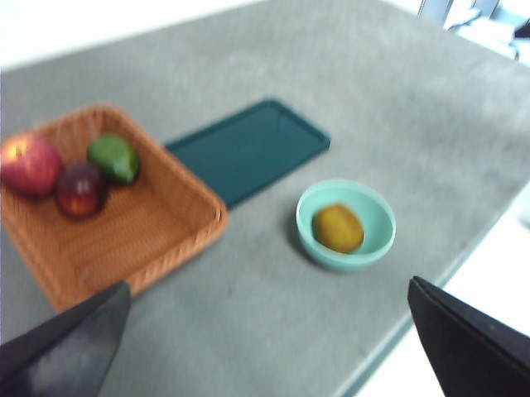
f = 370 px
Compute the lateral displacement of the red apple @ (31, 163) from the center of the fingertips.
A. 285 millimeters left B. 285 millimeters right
A
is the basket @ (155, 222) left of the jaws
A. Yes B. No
A
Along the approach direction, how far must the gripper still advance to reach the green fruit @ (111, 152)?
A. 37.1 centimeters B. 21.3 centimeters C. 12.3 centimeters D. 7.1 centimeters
A
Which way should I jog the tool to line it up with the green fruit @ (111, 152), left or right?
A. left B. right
A
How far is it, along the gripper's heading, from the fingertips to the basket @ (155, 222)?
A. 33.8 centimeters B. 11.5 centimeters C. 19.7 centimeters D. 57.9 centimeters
A
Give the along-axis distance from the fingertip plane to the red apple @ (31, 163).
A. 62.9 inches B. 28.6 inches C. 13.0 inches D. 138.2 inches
C
